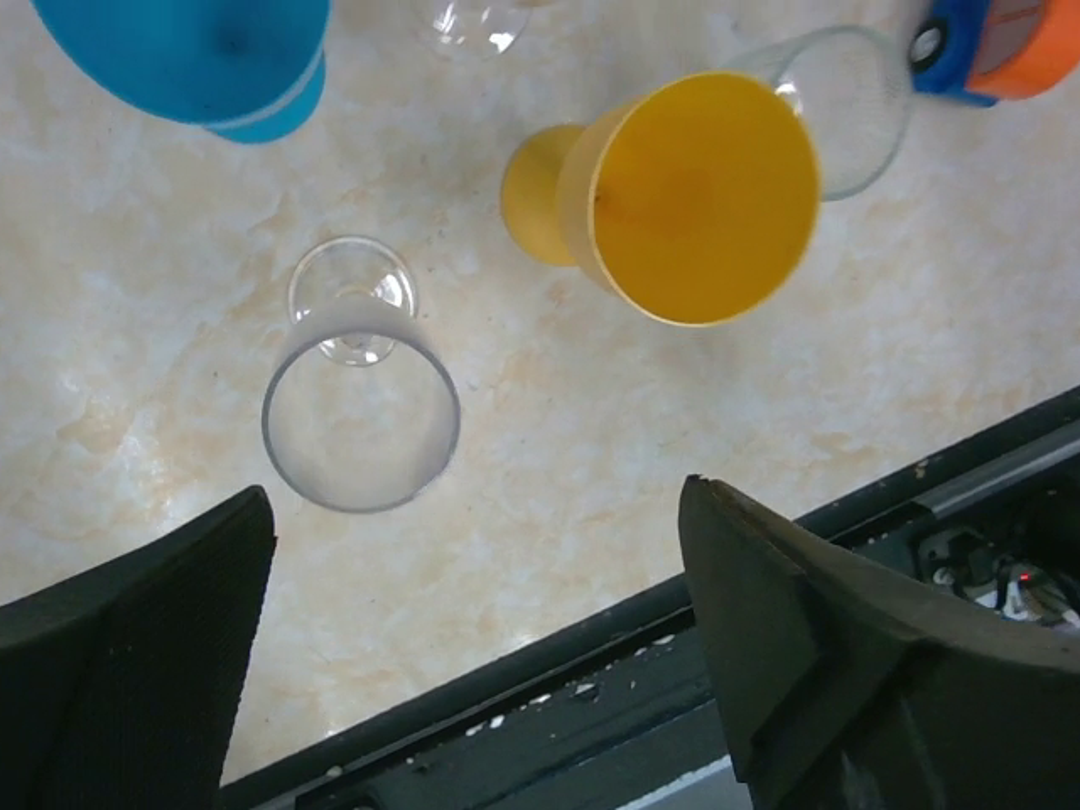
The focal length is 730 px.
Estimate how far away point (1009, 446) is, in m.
0.504
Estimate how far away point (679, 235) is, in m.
0.255
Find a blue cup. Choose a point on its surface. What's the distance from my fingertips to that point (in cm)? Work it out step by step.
Where the fingertips would meet: pixel (486, 500), depth ≈ 14.9 cm
Blue cup: pixel (213, 63), depth ≈ 23.0 cm
Ahead = object depth - fingertip depth = 23.0 - 14.9 = 8.1 cm
Right of the fingertips ≈ -8.7 cm
Down from the fingertips ≈ -12.8 cm
Total distance = sqrt(ahead^2 + right^2 + down^2) = sqrt(8.1^2 + (-8.7)^2 + (-12.8)^2) = 17.5 cm
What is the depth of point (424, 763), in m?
0.487
